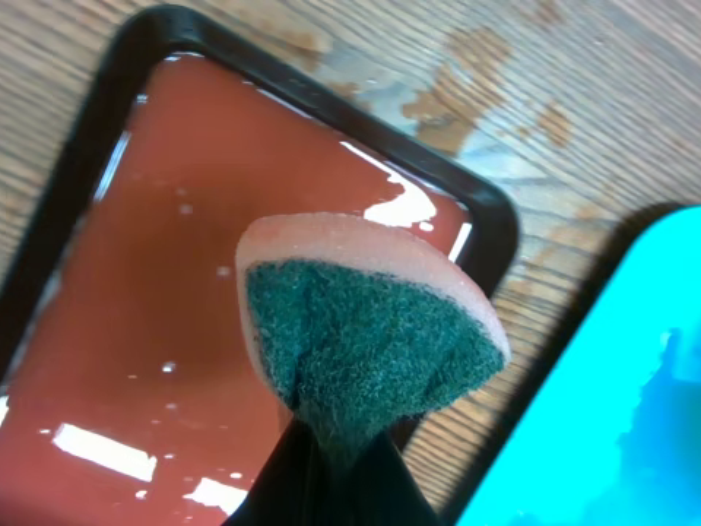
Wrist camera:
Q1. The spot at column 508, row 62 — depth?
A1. 24.0 cm

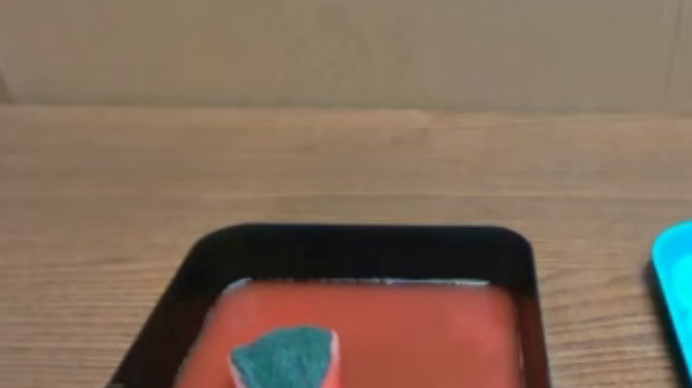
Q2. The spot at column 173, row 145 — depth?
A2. 59.2 cm

